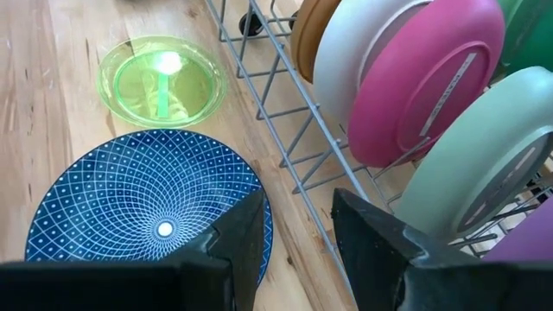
Q1. Quick one: fingertip distance to the pink plate at (430,70)? Reply in plain English.
A1. 19.9 centimeters from the fingertips.

Q2. Along the approach axis, how far is the blue plate at (150,187) ahead of the jaws? Reply in plain English.
A2. Looks like 16.6 centimeters.

Q3. How far does the TCP still need to travel forward to reach the level of the tan plate at (304,35)? Reply in plain English.
A3. That'd be 21.3 centimeters.

